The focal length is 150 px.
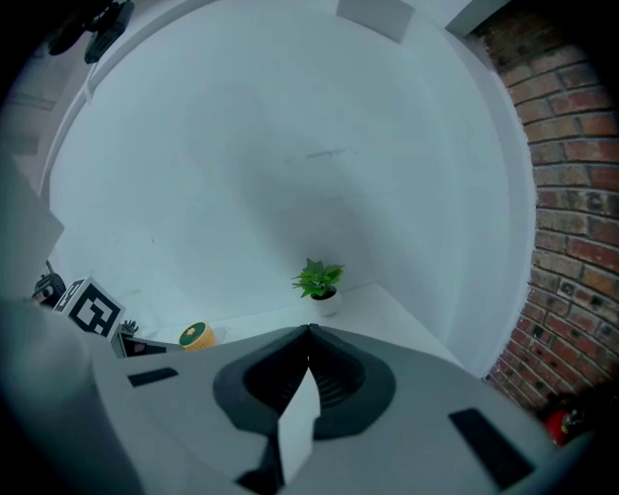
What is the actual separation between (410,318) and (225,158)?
0.447 m

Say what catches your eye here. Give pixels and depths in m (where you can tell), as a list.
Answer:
- fan (195, 337): 0.217 m
- brick wall (579, 195)

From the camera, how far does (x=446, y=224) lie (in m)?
0.308

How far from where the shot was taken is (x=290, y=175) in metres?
0.274

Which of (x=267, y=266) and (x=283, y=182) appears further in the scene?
(x=267, y=266)

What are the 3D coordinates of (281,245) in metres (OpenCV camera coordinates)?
(-0.056, -0.004, 0.299)

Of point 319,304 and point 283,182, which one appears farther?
point 283,182

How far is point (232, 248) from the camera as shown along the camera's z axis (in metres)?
0.295

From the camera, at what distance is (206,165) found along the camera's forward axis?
0.257 meters

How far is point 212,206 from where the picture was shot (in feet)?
0.902

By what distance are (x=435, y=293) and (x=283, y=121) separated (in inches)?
22.58

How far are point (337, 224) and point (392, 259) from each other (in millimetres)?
155

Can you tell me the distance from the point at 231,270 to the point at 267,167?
0.226 meters

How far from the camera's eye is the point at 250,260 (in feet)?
0.989

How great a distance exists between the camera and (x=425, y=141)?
0.266m

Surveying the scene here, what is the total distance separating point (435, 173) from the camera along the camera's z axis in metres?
0.282

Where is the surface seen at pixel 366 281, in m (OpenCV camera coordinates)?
(0.130, 0.076, 0.322)
